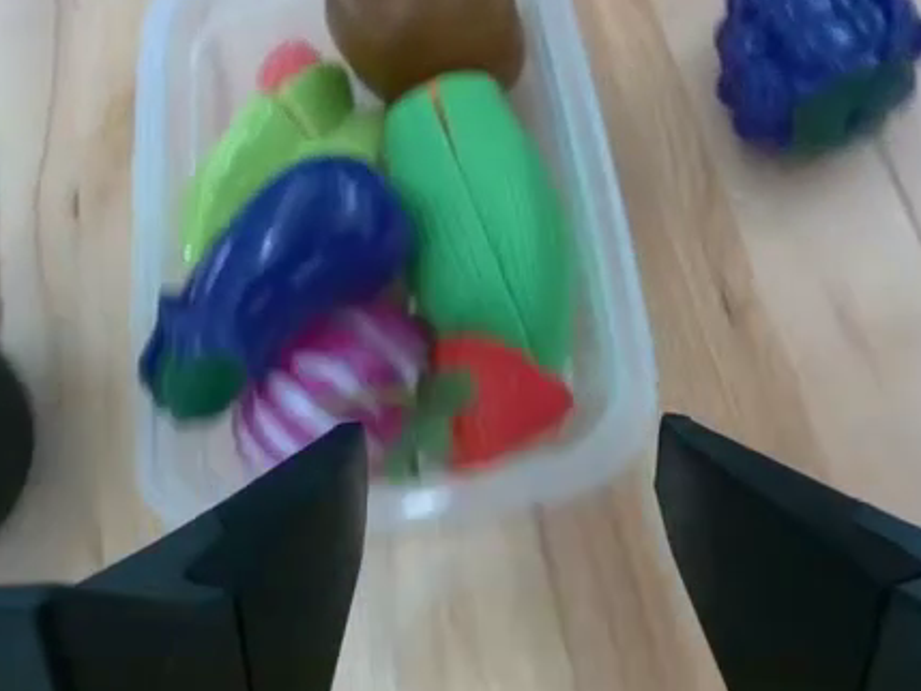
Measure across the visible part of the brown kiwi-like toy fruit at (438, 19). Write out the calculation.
True span ≈ 5.1 cm
Opposite edges: (327, 19), (518, 19)
Span in pixels = 518 - 327 = 191 px
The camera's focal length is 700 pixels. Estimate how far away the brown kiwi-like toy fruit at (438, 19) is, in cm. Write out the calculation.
Distance from the camera = focal length * true span / span in pixels = 700 * 5.1 / 191 = 18.7 cm
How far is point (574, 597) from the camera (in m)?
0.186
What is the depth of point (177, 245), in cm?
19.4
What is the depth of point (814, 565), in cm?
6.7
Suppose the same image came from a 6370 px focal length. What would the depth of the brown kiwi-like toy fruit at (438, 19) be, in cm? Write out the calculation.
Distance from the camera = focal length * true span / span in pixels = 6370 * 5.1 / 191 = 170.1 cm
